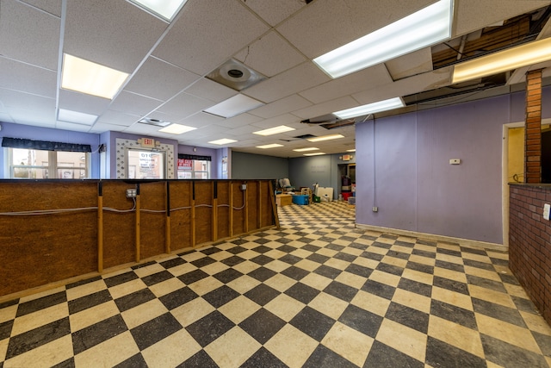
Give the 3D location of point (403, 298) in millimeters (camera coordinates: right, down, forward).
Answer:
(1356, 1214, 2043)

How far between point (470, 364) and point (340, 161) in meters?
10.8

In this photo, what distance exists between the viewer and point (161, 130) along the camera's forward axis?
587 centimetres

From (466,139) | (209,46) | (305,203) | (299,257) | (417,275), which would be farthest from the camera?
(305,203)

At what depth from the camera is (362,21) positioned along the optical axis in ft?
5.89

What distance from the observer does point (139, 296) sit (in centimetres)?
206

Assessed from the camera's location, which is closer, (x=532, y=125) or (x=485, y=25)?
(x=485, y=25)

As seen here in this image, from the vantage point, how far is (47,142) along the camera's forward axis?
18.2ft

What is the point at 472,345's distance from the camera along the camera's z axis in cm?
147

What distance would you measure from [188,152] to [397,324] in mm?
9218

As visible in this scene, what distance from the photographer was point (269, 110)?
13.8ft

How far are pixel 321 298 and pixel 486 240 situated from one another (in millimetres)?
3719

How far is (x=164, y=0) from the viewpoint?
5.46ft

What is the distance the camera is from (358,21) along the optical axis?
179 cm

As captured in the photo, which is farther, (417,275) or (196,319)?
(417,275)

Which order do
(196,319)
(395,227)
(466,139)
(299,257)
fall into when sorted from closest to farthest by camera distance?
(196,319), (299,257), (466,139), (395,227)

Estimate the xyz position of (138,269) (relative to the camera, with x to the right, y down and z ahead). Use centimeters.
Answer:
(-191, 118, 268)

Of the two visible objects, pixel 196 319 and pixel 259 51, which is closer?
pixel 196 319

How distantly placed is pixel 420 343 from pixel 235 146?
29.0 feet

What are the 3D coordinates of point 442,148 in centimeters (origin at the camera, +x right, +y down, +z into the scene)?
(342, -72, 395)

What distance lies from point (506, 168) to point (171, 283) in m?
5.64

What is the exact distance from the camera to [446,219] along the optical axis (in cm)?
391

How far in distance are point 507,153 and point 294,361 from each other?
15.9 feet
